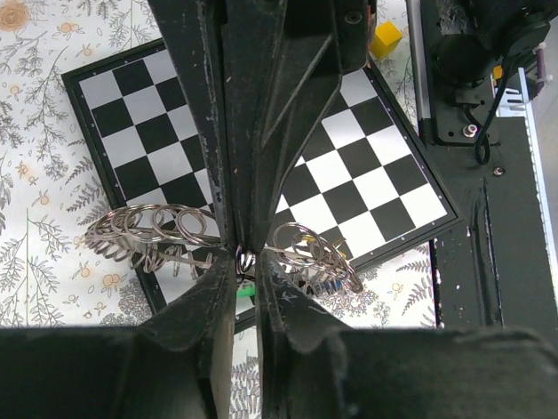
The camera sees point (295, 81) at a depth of 0.13 m.
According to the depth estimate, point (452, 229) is 0.41 m from the camera.
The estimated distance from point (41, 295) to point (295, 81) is 0.35 m.
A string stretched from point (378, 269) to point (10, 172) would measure 0.39 m.
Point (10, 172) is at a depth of 0.38 m.
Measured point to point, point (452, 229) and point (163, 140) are 0.31 m apart.
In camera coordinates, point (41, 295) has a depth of 0.35 m.
